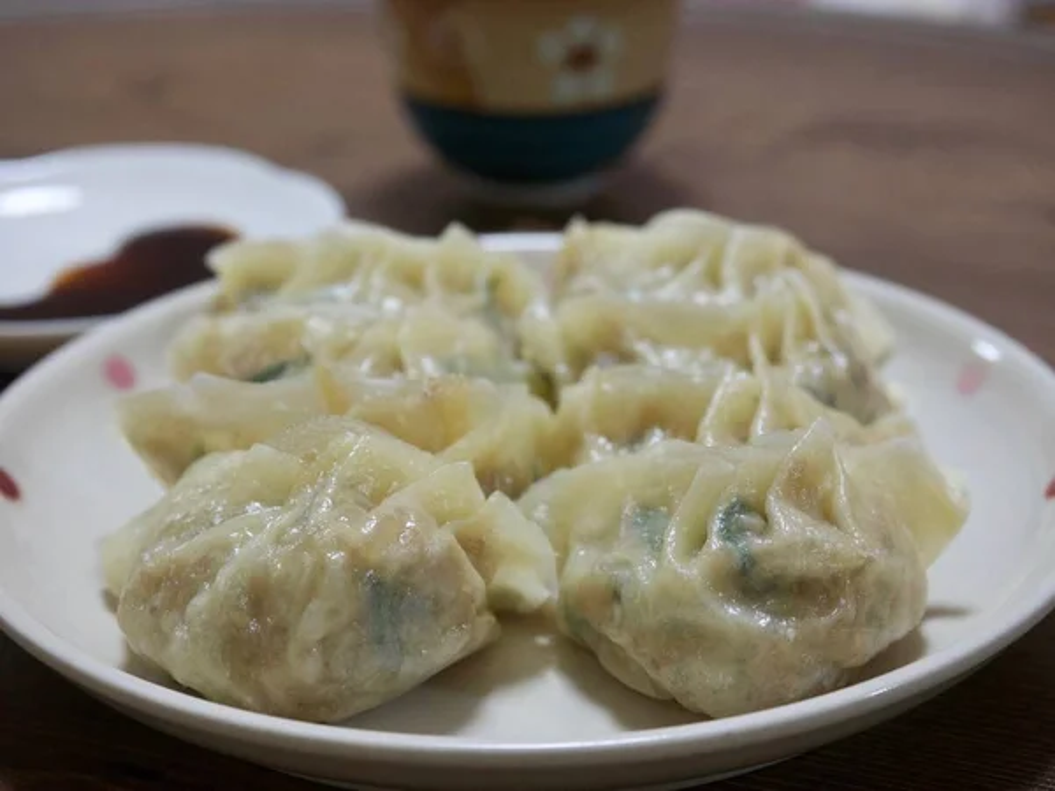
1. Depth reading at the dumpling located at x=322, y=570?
0.296 m.
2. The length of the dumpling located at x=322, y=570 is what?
It measures roughly 0.072 m.
